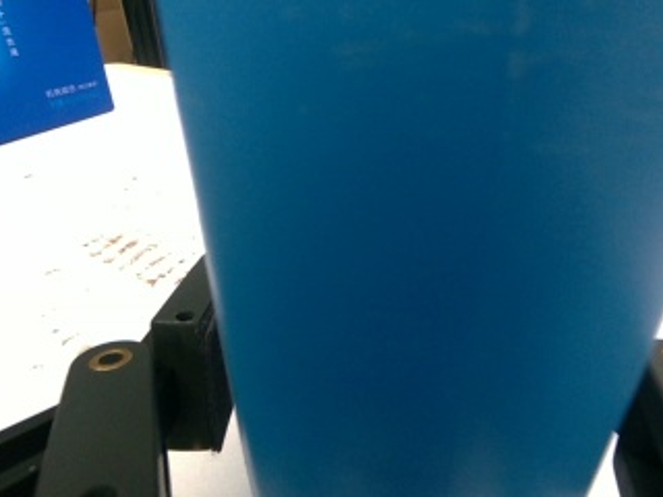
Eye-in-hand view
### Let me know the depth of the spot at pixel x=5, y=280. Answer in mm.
206 millimeters.

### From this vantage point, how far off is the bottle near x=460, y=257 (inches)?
1.6 inches.

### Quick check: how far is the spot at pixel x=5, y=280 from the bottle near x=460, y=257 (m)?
0.231 meters.

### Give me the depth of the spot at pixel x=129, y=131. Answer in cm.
38.1 centimeters.

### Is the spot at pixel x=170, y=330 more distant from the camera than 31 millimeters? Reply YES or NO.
YES.

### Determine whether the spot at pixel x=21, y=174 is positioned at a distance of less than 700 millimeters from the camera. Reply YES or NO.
YES.

